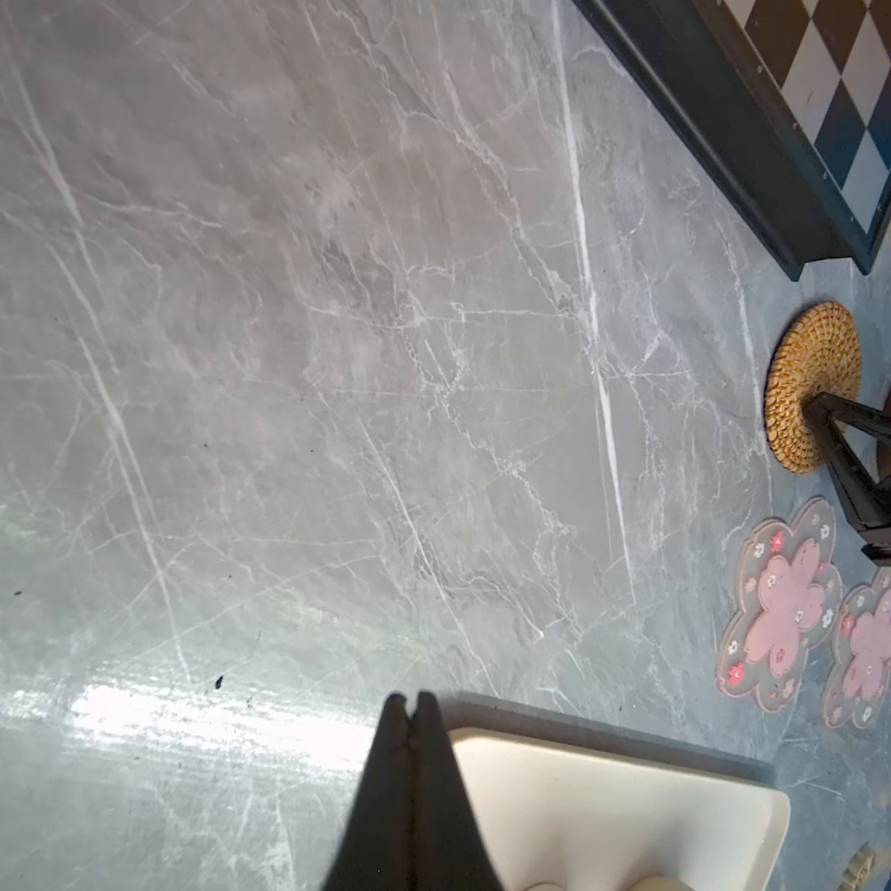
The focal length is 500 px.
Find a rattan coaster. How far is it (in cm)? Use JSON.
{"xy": [817, 354], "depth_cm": 33.1}
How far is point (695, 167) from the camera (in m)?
0.26
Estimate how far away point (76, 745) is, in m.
0.17
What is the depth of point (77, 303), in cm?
15.3
